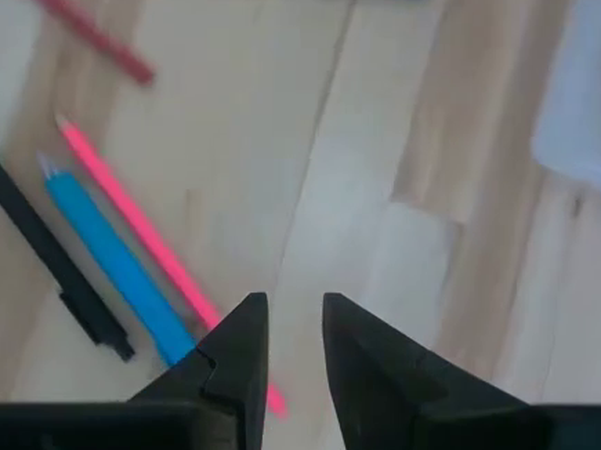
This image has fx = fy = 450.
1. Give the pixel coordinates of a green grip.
Not in this picture
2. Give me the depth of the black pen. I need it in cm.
17.8
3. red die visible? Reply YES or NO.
NO
